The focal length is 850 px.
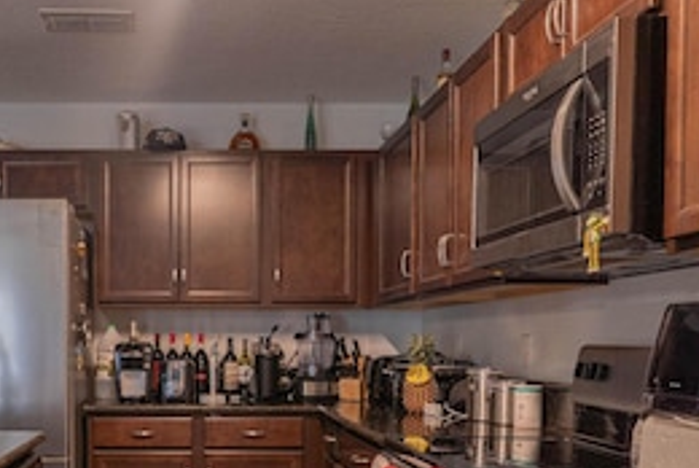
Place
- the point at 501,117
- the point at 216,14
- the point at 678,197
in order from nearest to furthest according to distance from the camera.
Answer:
the point at 678,197, the point at 501,117, the point at 216,14

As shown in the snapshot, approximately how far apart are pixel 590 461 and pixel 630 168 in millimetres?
838

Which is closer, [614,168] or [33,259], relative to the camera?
[614,168]

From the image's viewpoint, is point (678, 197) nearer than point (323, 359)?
Yes

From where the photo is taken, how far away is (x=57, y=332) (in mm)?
3337

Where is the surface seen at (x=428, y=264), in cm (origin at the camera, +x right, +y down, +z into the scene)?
(28, 13, 332)

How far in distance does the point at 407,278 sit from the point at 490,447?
1.30 meters

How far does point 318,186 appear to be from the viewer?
171 inches

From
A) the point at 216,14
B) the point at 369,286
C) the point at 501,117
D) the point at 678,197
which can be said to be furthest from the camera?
the point at 369,286

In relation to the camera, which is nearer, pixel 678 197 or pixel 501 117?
pixel 678 197

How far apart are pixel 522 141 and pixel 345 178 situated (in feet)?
6.92

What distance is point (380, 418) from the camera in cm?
336

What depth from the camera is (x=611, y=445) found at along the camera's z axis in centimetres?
243

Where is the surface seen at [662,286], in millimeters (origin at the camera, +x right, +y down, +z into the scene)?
(814, 159, 2487)

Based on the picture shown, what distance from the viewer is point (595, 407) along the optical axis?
256 cm

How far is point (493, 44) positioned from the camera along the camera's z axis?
2.69 m

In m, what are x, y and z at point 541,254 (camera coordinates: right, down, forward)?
(0.44, 0.06, 2.15)

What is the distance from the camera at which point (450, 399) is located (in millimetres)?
3406

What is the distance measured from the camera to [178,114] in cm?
451

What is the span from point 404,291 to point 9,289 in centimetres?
165

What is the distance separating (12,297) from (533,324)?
2047mm

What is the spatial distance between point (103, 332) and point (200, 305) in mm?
573

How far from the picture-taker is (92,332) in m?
4.19
